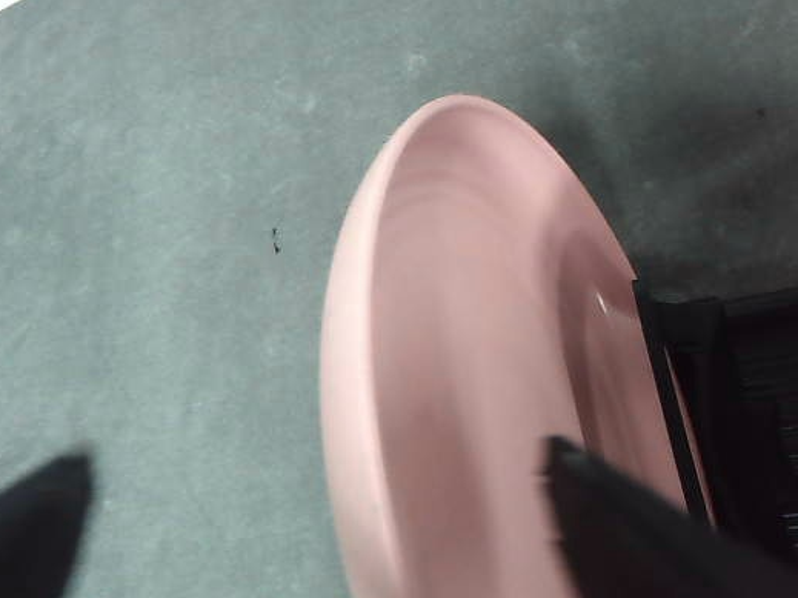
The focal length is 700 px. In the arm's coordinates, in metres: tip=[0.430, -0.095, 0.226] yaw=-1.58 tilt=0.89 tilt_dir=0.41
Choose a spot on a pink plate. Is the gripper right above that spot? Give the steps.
Pink plate: pixel (482, 329)
Where the gripper would land: (326, 460)
Gap right in the picture ≈ 0.014 m
Gap up in the picture ≈ 0.047 m
Picture right, in the arm's axes = (cos(yaw), sin(yaw)) = (cos(-1.58), sin(-1.58)) = (-0.009, -1.000)
Picture up, in the arm's axes = (-sin(yaw), cos(yaw)) = (1.000, -0.009)
Move = gap right × picture right + gap up × picture up = 0.014 × (-0.009, -1.000) + 0.047 × (1.000, -0.009) = (0.047, -0.014) m
Goal = tip + move = (0.430, -0.095) + (0.047, -0.014) = (0.477, -0.109) m
Distance to move = √(0.047² + (-0.014)²) = 0.049 m
Lined up (within 0.02 m)? 0.049 ≥ 0.02, so no
